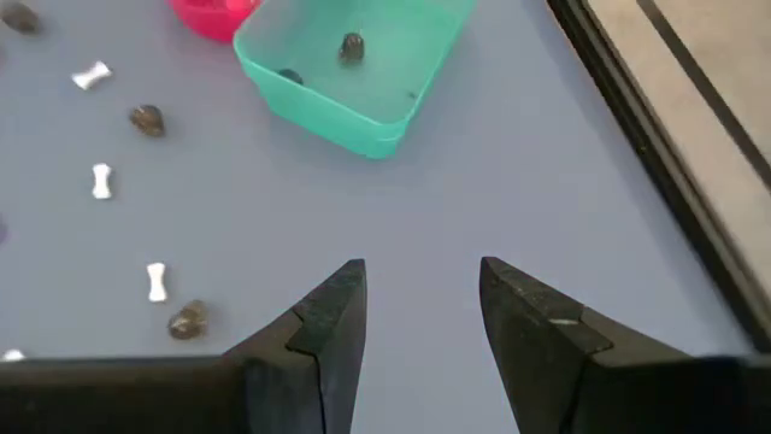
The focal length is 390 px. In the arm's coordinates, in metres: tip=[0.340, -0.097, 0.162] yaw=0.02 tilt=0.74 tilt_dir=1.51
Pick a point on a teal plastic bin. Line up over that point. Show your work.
Teal plastic bin: at (351, 65)
Where the gripper would land: (381, 334)
Error right in the picture ≈ -0.027 m
Error up in the picture ≈ 0.216 m
Picture right, in the arm's axes = (cos(yaw), sin(yaw)) = (cos(0.02), sin(0.02)) = (1.000, 0.020)
Picture up, in the arm's axes = (-sin(yaw), cos(yaw)) = (-0.020, 1.000)
Move = error right × picture right + error up × picture up = -0.027 × (1.000, 0.020) + 0.216 × (-0.020, 1.000) = (-0.031, 0.215) m
New position = tip + move = (0.340, -0.097) + (-0.031, 0.215) = (0.309, 0.118) m
Distance to move = √((-0.031)² + 0.215²) = 0.217 m
Lined up before moving (within 0.02 m)? 0.217 ≥ 0.02, so no
